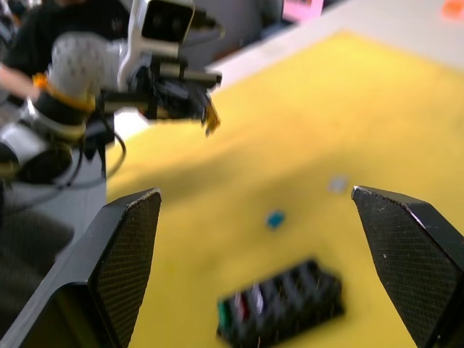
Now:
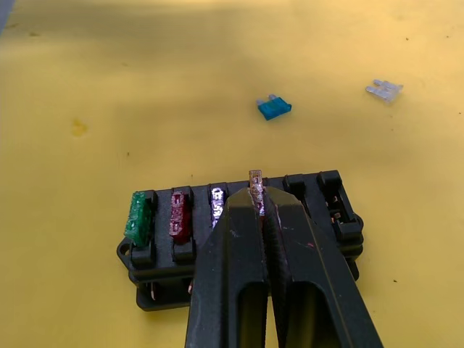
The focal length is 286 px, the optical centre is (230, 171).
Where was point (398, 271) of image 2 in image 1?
[371, 299]
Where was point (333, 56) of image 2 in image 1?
[301, 168]
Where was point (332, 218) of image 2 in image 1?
[316, 285]
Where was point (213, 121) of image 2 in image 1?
[242, 239]
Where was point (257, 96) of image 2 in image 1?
[262, 214]
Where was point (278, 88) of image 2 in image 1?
[275, 203]
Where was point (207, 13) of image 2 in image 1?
[217, 165]
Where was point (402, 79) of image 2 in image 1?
[348, 169]
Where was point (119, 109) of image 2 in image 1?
[187, 250]
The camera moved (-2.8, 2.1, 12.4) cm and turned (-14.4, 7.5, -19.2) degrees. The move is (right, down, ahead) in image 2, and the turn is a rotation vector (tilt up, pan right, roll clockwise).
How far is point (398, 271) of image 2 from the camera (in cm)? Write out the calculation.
Same point in image 1: (371, 299)
Lens distortion: small
With the camera's turn undone = (371, 299) rotated by (14.4, -7.5, 19.2) degrees = (286, 245)
Parallax in x = 286 - 398 = -112 px
Pixels from centre = 286 - 230 = 56 px
Depth = (focal length * move right - pixels from centre * move ahead) / parallax = (286 * (-2.8) - 56 * 12.4) / (-112) = (-800.8 - 694.4) / (-112) = -1495.2 / (-112) = 13.3 cm
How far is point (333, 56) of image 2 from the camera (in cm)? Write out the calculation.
Same point in image 1: (301, 168)
Lens distortion: small
With the camera's turn undone = (301, 168) rotated by (14.4, -7.5, 19.2) degrees = (273, 114)
Parallax in x = 273 - 333 = -60 px
Pixels from centre = 273 - 230 = 43 px
Depth = (focal length * move right - pixels from centre * move ahead) / parallax = (286 * (-2.8) - 43 * 12.4) / (-60) = (-800.8 - 533.2) / (-60) = -1334 / (-60) = 22.2 cm
